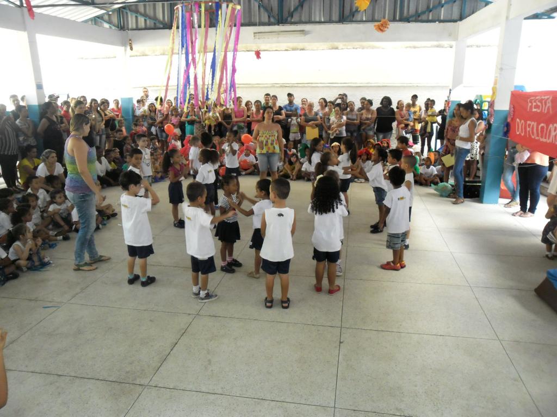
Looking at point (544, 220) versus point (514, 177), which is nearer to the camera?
point (544, 220)

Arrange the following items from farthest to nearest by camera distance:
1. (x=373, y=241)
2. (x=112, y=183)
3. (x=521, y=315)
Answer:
(x=112, y=183) → (x=373, y=241) → (x=521, y=315)

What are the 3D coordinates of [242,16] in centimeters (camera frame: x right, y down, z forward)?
(-108, -573, 1245)

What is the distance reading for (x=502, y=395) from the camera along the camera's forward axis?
271 cm

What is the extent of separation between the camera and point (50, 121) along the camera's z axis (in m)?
8.16

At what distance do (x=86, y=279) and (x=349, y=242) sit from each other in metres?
3.16

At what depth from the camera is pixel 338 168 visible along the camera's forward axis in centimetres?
573

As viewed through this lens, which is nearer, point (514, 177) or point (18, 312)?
point (18, 312)

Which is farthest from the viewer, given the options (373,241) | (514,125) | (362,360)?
(514,125)

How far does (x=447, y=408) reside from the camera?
2.60m

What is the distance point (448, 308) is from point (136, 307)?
2847mm

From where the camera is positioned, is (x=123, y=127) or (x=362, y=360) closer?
(x=362, y=360)

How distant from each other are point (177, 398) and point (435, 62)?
13.1m

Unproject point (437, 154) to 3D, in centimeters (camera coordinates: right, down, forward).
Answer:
(343, -117, 905)

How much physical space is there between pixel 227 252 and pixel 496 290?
284cm

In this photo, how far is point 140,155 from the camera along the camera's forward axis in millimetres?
5324

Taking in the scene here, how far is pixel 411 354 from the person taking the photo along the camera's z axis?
3.13m

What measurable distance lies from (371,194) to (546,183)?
3631mm

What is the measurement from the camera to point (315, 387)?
2783 millimetres

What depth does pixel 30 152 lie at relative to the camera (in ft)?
24.1

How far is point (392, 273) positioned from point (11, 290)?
3919mm

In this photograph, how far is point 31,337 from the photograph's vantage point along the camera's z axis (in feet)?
11.0

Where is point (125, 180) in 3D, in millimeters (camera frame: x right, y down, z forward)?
(-1408, -258, 3854)
